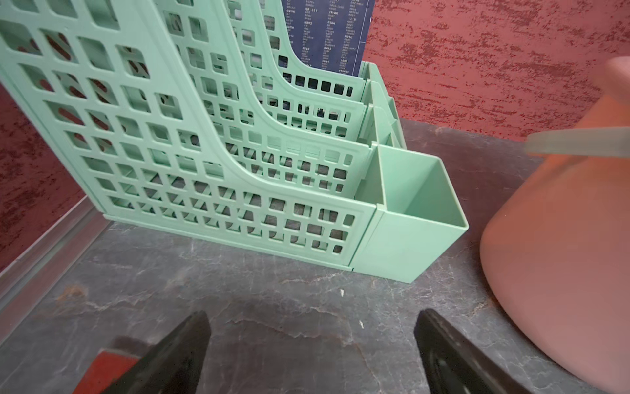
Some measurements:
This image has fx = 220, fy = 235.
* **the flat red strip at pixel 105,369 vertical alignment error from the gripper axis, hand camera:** Down: 6.7 centimetres
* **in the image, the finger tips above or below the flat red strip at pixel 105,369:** Above
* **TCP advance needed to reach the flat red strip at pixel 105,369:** 1.6 centimetres
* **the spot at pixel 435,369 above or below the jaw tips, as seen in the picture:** Below
